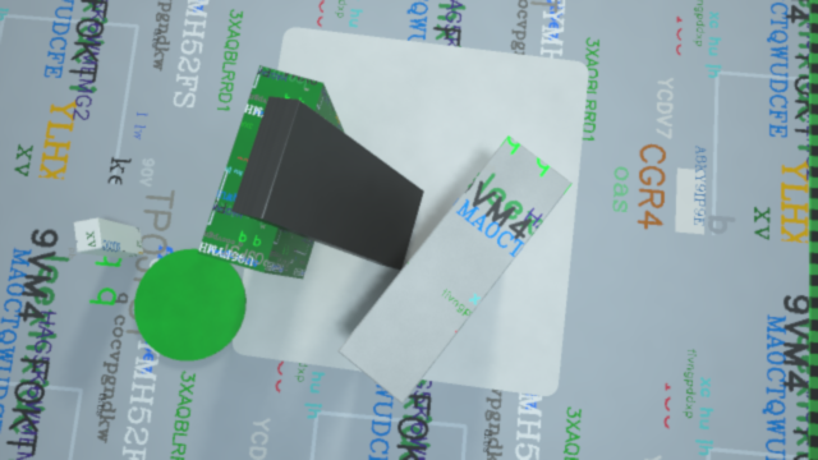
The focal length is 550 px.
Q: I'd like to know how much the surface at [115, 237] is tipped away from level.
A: 90°
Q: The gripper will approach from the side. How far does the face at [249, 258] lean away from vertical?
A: 90°
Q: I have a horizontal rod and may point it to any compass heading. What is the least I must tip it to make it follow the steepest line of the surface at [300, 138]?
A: 65°
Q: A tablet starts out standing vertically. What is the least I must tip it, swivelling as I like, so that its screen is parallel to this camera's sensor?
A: 83°
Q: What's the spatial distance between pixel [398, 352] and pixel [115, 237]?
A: 293 millimeters
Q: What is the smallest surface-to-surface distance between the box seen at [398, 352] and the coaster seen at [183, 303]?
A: 110 millimeters
